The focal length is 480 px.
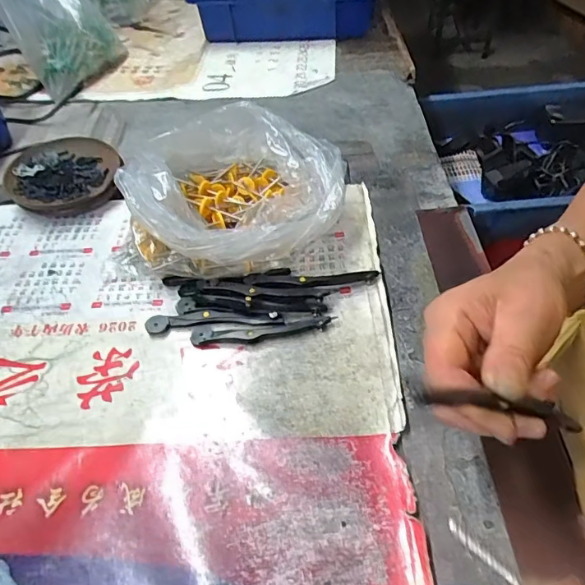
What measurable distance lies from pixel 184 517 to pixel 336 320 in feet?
0.593

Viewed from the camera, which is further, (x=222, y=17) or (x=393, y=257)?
(x=222, y=17)

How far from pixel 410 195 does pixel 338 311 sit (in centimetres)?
17.1

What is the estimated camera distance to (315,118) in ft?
1.917

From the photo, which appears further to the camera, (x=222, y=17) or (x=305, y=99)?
(x=222, y=17)

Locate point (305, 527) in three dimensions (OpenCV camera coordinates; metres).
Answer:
(0.008, 0.144, 0.290)

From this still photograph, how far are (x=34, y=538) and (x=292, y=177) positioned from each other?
0.327 meters

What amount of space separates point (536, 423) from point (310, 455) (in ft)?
0.475

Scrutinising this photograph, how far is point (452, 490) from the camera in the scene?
29.9 centimetres

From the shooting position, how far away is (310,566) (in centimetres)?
27.5

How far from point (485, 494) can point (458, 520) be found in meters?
0.026

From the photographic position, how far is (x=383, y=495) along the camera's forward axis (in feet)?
0.974

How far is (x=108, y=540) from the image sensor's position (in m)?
0.293

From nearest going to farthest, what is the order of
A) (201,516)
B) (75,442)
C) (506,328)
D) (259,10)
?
(506,328) → (201,516) → (75,442) → (259,10)

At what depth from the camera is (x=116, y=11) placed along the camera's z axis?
82.3 cm

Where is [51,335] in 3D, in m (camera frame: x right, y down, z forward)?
(-0.201, 0.036, 0.402)

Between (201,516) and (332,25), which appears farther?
(332,25)

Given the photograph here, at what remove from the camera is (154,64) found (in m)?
0.718

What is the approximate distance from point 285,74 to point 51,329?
18.58 inches

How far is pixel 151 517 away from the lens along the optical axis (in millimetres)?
300

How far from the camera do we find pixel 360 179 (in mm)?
509

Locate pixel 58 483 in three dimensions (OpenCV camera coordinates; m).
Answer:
(-0.157, 0.128, 0.320)

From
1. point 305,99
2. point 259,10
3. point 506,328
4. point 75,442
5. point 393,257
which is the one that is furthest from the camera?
point 259,10
